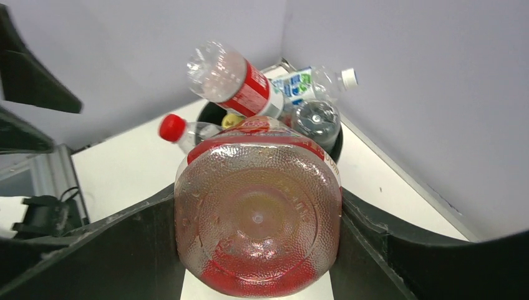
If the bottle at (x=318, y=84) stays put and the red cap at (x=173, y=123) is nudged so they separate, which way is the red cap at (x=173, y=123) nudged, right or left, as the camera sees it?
left

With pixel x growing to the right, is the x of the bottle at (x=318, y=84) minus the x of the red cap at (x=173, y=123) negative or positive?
positive

